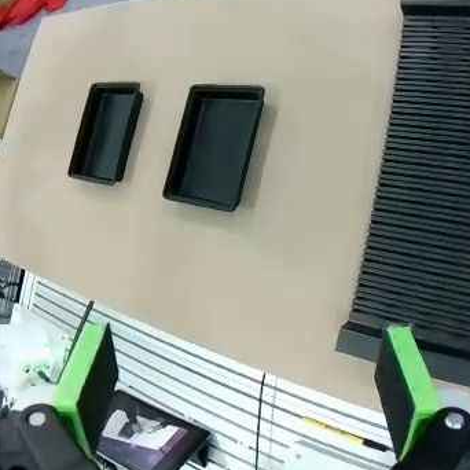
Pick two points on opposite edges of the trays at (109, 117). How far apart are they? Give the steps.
Actual size ≈ 19.0 cm
Edge pixels: (93, 182), (118, 83)
Size in pixels = √((118 - 93)² + (182 - 83)²) = 102 px
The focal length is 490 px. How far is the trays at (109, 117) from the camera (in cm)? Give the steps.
Depth = focal length × actual size / size in pixels = 490 × 19.0 / 102 = 91.3 cm
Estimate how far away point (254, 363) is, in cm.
66.2
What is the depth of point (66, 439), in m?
0.085
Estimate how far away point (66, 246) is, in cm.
91.3
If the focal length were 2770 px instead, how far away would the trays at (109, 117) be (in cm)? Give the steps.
Depth = focal length × actual size / size in pixels = 2770 × 19.0 / 102 = 516.0 cm
